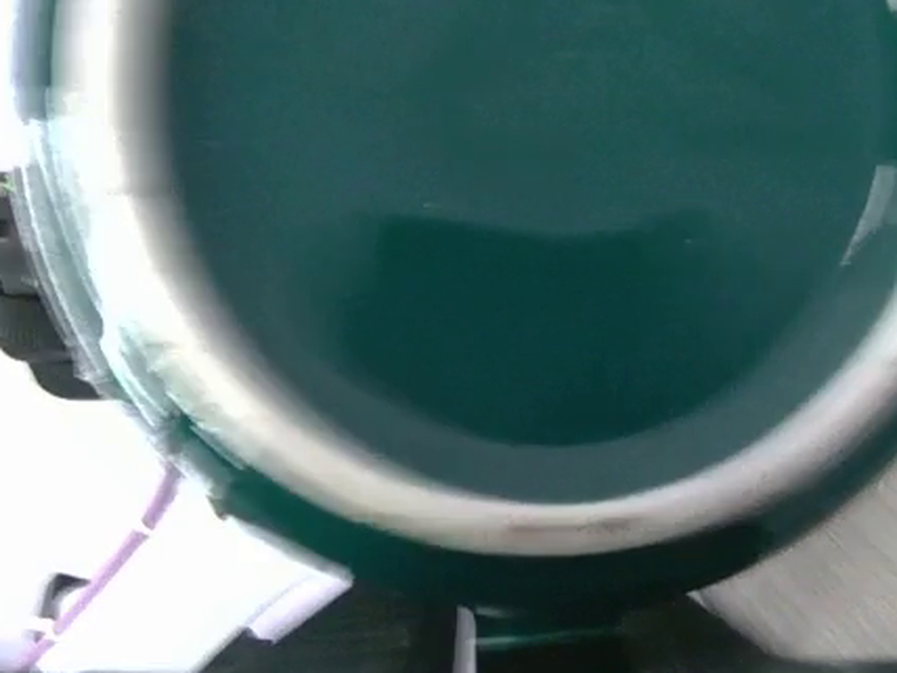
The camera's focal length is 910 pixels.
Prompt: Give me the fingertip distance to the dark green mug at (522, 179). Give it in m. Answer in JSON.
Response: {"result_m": 0.070}

